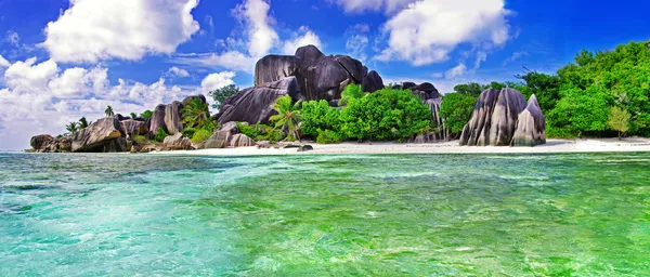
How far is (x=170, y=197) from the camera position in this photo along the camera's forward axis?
799cm

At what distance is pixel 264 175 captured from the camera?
12367mm

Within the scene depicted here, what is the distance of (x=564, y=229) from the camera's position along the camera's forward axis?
4.56 metres

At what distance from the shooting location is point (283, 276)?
128 inches

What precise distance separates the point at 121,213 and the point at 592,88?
38.5 m

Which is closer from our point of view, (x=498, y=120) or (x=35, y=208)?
(x=35, y=208)

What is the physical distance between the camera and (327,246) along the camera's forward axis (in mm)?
4113

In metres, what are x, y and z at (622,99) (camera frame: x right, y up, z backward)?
(24.84, 3.30, -31.86)

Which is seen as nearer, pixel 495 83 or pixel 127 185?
pixel 127 185

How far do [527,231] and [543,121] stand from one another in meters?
25.4

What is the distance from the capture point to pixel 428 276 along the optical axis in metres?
3.15

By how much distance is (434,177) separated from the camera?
10.5 meters

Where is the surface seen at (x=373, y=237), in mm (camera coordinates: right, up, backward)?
(555, -1140, -4387)

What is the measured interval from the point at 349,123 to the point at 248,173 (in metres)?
23.1

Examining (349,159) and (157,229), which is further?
(349,159)

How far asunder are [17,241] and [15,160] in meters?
25.8

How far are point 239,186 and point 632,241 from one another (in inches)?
310

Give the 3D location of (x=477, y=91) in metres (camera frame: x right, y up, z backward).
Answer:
(17.77, 5.50, -44.53)

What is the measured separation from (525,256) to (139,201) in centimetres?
680

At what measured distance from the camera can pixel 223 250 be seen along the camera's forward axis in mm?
4059

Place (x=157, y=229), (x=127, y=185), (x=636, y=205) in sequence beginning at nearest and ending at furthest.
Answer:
(x=157, y=229), (x=636, y=205), (x=127, y=185)

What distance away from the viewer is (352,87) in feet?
153

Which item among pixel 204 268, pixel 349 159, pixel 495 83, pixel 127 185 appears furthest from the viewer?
pixel 495 83
